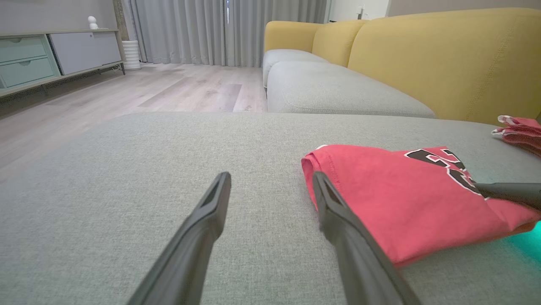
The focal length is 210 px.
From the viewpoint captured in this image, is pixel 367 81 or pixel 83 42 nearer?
pixel 367 81

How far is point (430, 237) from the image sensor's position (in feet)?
0.533

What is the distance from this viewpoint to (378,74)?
3.775ft

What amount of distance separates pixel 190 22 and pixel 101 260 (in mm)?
3895

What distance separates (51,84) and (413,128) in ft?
9.388

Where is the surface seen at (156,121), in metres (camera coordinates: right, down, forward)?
(-0.221, -0.079, 0.398)

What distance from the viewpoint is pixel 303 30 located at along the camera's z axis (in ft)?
8.146

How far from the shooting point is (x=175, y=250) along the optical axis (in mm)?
61

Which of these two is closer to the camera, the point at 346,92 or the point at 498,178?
the point at 498,178

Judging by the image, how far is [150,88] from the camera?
1.994 m

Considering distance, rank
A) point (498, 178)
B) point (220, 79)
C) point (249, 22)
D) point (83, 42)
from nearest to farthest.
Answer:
point (498, 178)
point (83, 42)
point (220, 79)
point (249, 22)

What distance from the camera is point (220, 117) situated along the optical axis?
42.1 centimetres

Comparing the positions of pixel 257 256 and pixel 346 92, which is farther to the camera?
pixel 346 92

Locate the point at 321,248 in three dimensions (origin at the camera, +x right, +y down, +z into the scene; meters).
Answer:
(0.044, 0.076, 0.180)

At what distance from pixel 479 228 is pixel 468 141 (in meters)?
0.293

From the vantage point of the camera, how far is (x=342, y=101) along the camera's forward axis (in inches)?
26.69

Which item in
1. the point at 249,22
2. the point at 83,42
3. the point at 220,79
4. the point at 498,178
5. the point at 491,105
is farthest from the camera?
the point at 249,22

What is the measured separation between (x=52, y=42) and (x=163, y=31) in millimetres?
2008

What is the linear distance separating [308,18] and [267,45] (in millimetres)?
1117

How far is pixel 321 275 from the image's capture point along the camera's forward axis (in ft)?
0.534

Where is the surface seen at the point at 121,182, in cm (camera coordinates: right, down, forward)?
(-17.1, 2.3, 23.4)

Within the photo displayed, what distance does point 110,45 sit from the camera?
2.180m

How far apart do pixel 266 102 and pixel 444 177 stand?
1.679 m
